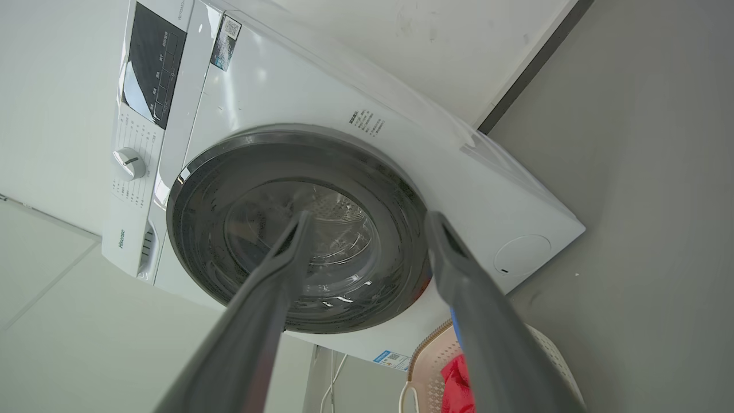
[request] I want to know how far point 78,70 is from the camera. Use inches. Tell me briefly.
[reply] 37.0 inches or so.
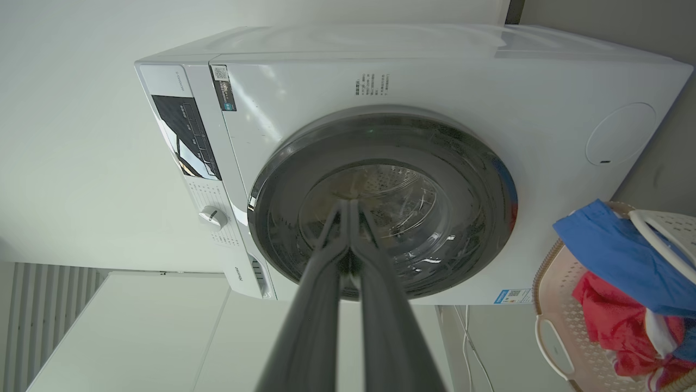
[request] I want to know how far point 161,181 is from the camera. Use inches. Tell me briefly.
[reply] 49.0 inches or so.
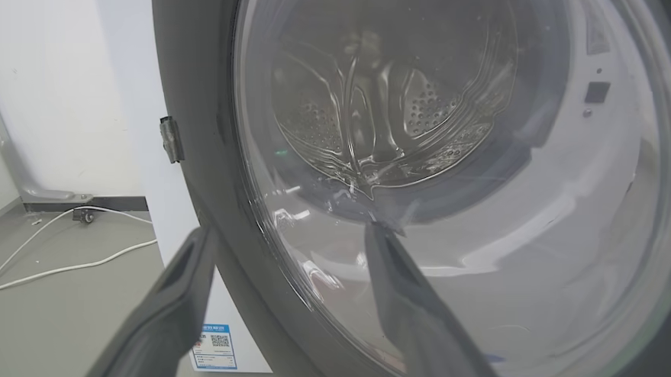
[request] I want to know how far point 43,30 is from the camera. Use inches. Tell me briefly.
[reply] 34.3 inches or so.
